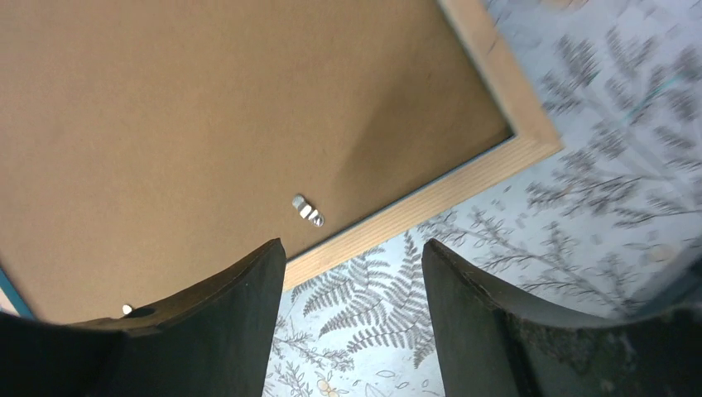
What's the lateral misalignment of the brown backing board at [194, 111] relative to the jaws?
left by 99 millimetres
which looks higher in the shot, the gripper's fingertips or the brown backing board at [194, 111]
the brown backing board at [194, 111]
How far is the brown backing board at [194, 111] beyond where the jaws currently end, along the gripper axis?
~104 millimetres
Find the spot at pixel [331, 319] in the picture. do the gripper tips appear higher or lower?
higher
